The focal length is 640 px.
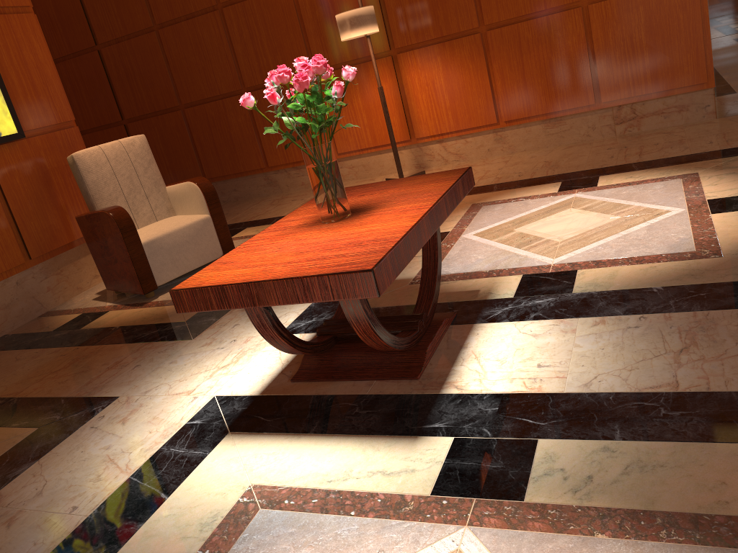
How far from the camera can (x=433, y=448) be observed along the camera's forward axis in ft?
5.91

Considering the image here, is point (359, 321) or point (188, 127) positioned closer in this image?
point (359, 321)

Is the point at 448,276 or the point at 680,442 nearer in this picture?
the point at 680,442

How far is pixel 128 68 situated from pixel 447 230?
4497 millimetres

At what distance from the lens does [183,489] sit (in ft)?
6.28

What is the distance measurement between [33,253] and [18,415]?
1778mm

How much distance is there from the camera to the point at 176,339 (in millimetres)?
3171

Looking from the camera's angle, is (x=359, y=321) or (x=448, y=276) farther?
(x=448, y=276)

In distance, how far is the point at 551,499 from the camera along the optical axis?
1.50 metres

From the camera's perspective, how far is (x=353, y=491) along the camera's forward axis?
1707 mm

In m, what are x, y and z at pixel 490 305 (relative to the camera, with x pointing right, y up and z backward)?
(0.50, -0.23, -2.63)

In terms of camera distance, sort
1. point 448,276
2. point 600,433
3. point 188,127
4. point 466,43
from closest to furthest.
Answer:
point 600,433
point 448,276
point 466,43
point 188,127

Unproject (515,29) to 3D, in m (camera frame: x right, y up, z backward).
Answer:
(1.18, 1.79, -5.14)

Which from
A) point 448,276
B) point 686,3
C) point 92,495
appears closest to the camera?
point 92,495

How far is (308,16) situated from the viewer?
5.75 m

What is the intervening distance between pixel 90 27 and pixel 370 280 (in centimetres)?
627

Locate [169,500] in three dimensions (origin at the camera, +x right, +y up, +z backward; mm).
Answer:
(-586, -733, -1878)

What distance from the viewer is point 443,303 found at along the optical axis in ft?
9.10

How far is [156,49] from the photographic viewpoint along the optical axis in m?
6.47

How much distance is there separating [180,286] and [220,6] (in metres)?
4.77

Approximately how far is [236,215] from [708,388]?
4.80m

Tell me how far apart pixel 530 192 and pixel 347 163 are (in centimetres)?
243

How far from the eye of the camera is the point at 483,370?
2.14 m
